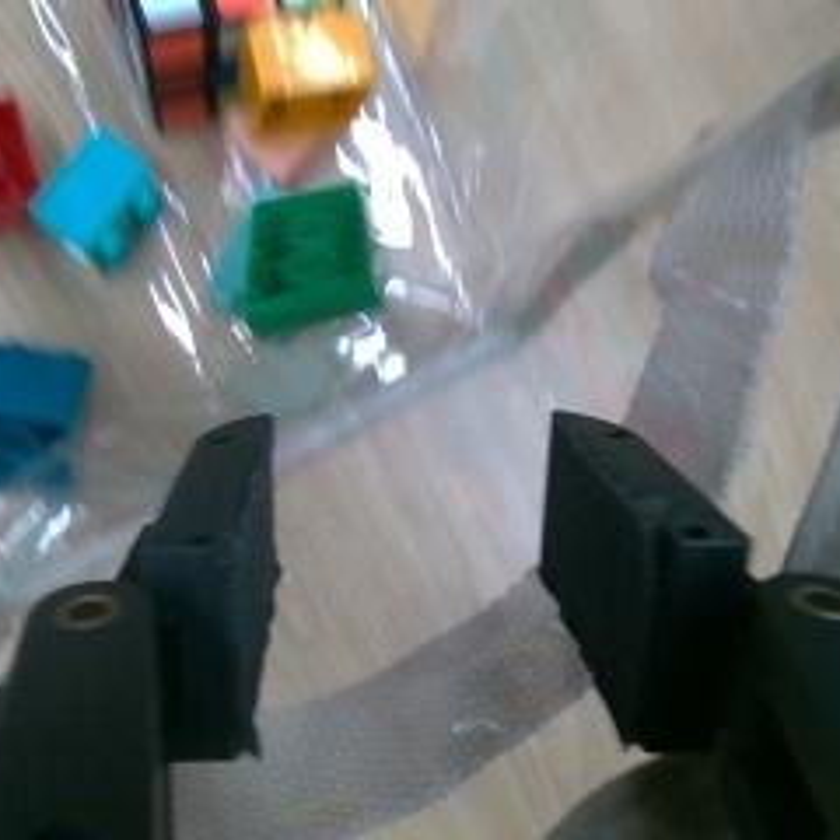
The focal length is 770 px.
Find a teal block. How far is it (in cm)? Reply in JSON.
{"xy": [96, 204], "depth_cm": 21.0}
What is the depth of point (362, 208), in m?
0.228
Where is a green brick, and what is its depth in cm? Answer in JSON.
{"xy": [309, 260], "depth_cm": 22.6}
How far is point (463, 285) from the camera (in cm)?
26.9
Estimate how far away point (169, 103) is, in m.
0.228
